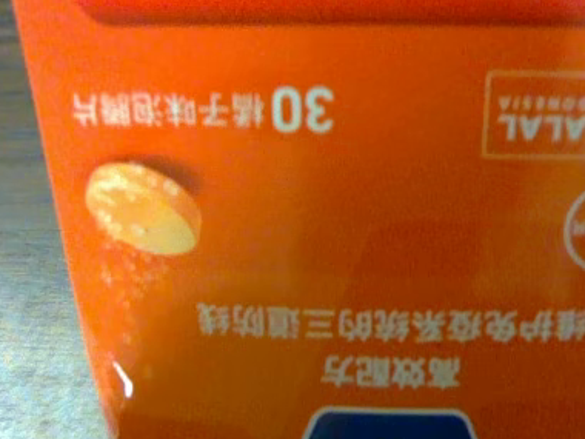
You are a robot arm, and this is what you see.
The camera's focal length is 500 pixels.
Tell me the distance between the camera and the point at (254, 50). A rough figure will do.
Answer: 4 centimeters.
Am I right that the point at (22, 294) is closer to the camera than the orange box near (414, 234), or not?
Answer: Nope
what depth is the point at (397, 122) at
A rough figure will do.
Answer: Depth: 4 centimeters.
